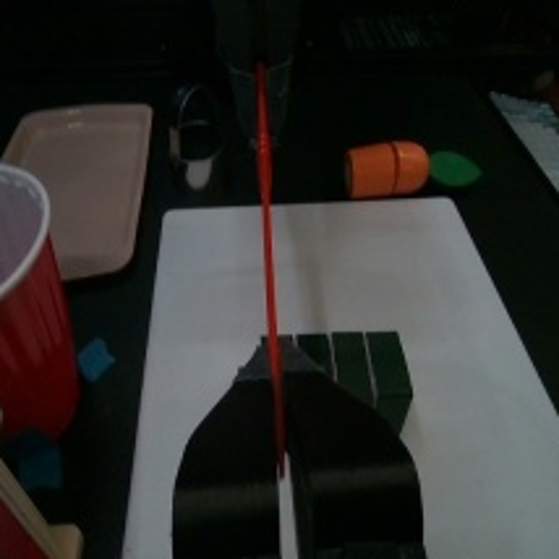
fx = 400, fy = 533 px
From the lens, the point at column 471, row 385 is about 0.294 m away.
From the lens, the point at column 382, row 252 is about 0.370 m away.
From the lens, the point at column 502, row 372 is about 0.300 m away.
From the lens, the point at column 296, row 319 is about 0.324 m away.
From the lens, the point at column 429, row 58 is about 0.648 m away.
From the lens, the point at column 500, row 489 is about 0.250 m away.
